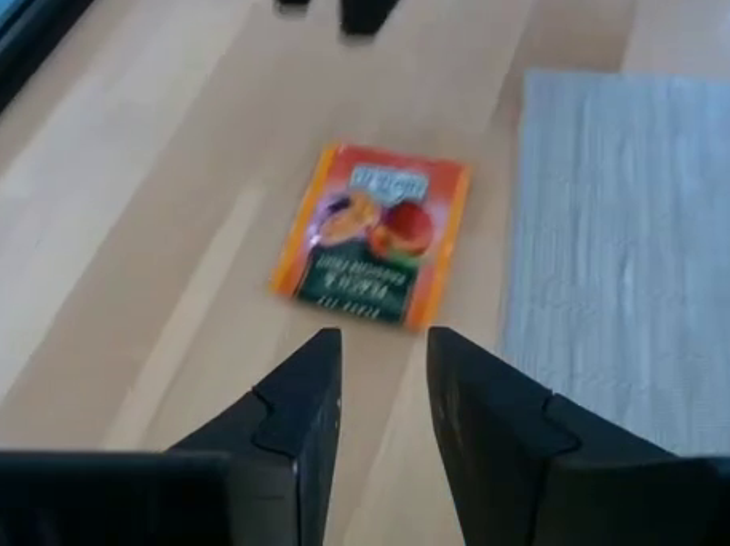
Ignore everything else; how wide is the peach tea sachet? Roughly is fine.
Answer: 7 centimetres
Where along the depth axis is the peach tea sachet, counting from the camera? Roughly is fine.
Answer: 21 centimetres
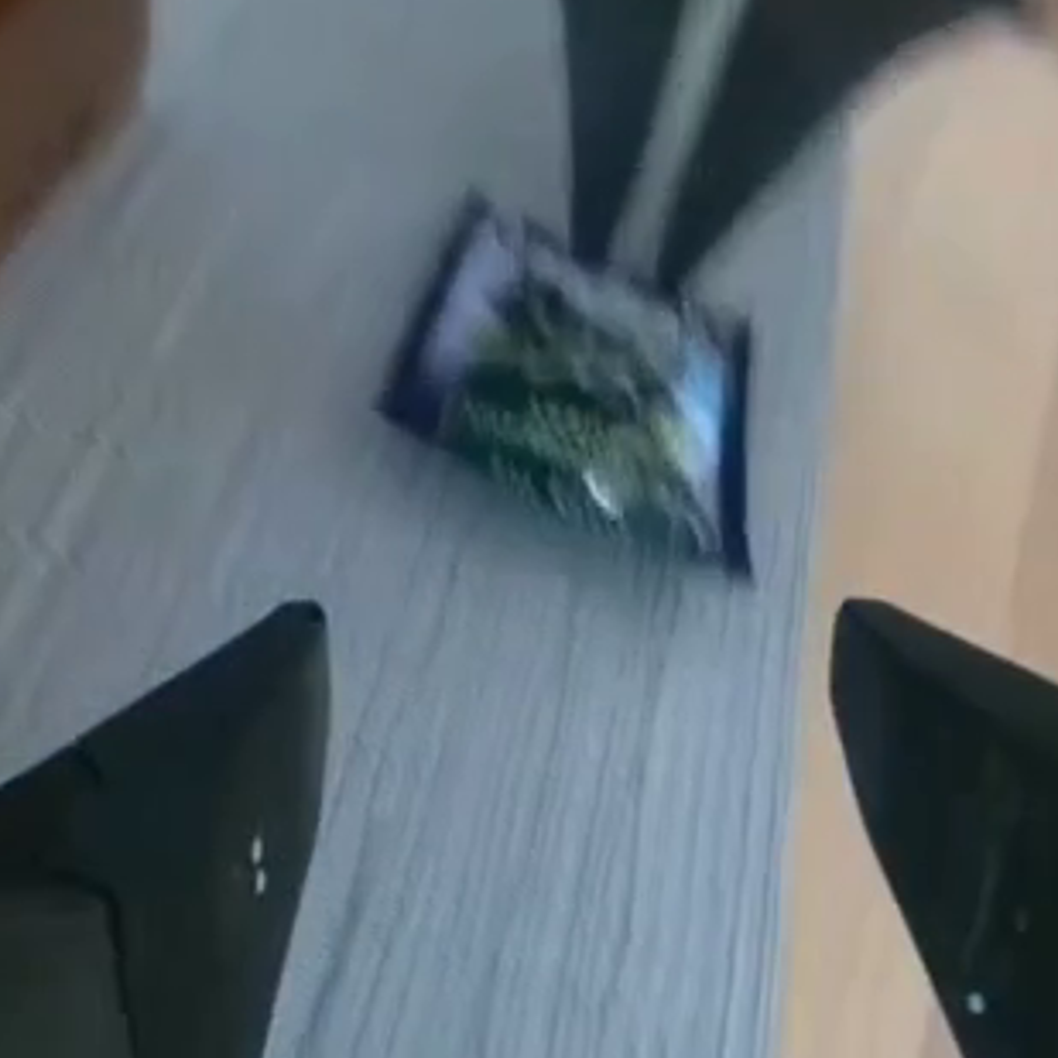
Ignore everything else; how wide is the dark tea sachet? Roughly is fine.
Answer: 7 centimetres
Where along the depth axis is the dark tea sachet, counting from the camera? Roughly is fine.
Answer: 20 centimetres
